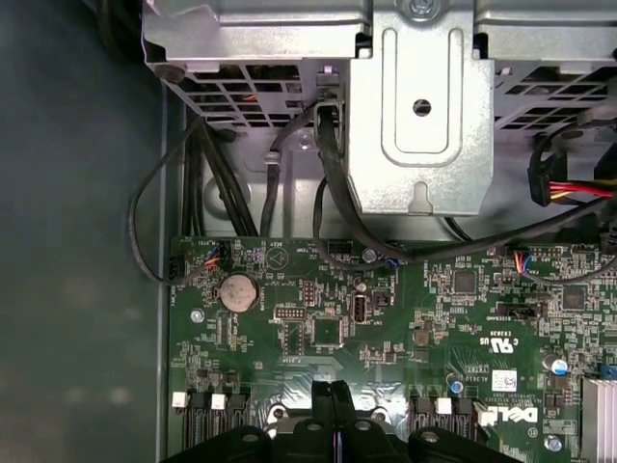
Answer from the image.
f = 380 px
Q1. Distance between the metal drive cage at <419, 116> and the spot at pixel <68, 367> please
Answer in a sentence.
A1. A string stretched from the metal drive cage at <419, 116> to the spot at pixel <68, 367> would measure 15.1 cm.

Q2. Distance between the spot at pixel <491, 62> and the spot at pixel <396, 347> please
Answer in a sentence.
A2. A string stretched from the spot at pixel <491, 62> to the spot at pixel <396, 347> would measure 14.5 cm.

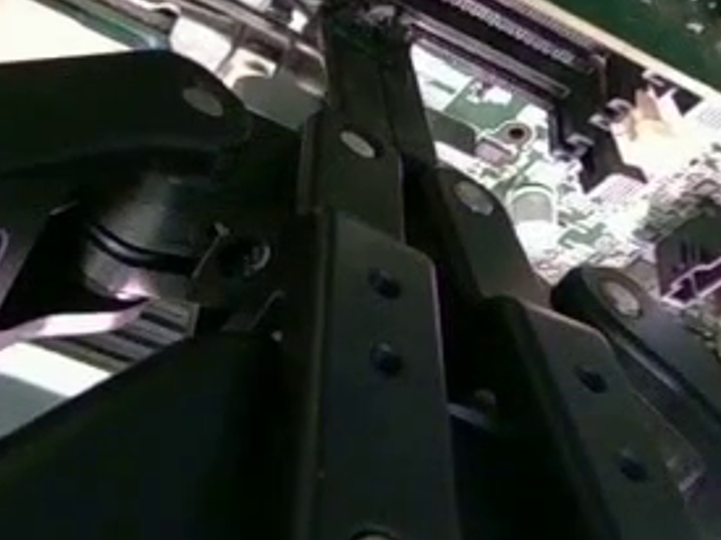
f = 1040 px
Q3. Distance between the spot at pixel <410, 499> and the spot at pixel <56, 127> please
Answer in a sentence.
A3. A string stretched from the spot at pixel <410, 499> to the spot at pixel <56, 127> would measure 4.8 cm.

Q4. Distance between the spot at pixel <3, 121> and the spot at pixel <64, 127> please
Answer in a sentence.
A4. A string stretched from the spot at pixel <3, 121> to the spot at pixel <64, 127> would measure 0.6 cm.

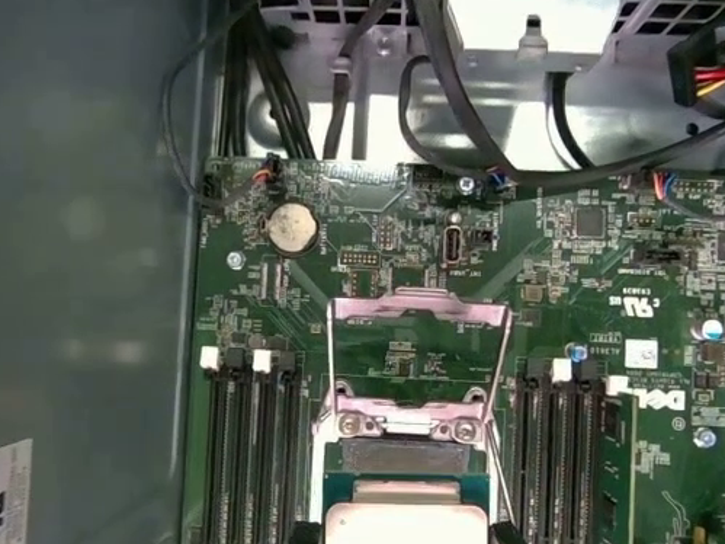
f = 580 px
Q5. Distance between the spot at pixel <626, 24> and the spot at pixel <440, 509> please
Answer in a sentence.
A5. A string stretched from the spot at pixel <626, 24> to the spot at pixel <440, 509> would measure 21.2 cm.

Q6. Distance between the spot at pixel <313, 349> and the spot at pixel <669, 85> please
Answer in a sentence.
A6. A string stretched from the spot at pixel <313, 349> to the spot at pixel <669, 85> would measure 19.5 cm.

